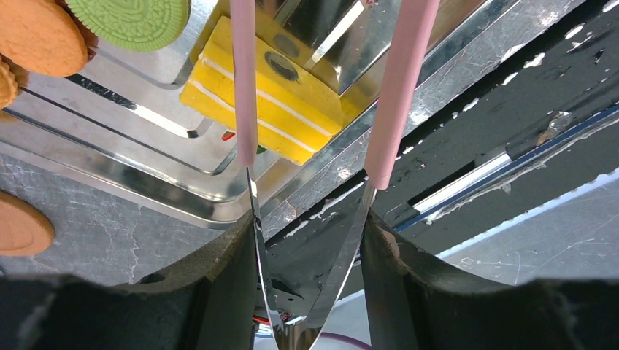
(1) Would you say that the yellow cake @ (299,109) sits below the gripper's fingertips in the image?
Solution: No
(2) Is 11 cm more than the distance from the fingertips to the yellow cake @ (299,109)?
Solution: Yes
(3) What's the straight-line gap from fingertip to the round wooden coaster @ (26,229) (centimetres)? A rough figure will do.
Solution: 23
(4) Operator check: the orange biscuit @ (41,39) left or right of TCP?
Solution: left
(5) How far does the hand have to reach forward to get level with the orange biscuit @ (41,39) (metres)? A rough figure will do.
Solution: 0.05
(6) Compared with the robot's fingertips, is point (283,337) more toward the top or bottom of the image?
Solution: Bottom
